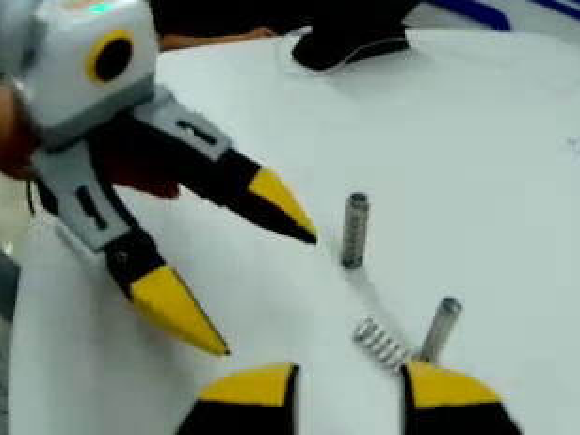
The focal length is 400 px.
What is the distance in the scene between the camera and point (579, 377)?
18.3 centimetres

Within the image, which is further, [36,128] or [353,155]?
[353,155]

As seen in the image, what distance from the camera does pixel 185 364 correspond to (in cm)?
21.4

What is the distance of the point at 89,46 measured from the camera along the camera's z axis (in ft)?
0.47

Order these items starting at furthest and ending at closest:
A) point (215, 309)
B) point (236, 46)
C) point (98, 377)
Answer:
point (236, 46)
point (215, 309)
point (98, 377)

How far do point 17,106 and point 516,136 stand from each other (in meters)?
0.48

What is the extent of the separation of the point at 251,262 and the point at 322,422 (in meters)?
0.12

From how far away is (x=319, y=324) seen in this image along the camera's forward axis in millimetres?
234

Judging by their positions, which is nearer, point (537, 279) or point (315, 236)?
point (315, 236)

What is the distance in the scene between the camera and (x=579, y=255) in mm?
260

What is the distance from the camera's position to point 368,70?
0.55 m

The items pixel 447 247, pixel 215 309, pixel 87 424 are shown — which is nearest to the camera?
pixel 87 424

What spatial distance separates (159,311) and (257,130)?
28.8cm

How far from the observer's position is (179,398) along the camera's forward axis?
7.77 inches

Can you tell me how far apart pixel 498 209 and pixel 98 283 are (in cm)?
32.2

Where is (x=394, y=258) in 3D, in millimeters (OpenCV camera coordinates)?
(73, 30, 272)

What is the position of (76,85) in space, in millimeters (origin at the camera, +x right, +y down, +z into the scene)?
(-99, -56, 154)

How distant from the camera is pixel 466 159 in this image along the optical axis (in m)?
0.37

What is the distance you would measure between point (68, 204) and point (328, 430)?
16.6cm

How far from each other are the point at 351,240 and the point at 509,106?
1.242ft

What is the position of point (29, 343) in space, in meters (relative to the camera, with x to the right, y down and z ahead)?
(-0.178, 0.087, 0.215)

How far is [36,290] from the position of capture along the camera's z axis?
9.79 inches

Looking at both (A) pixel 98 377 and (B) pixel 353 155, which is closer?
(A) pixel 98 377
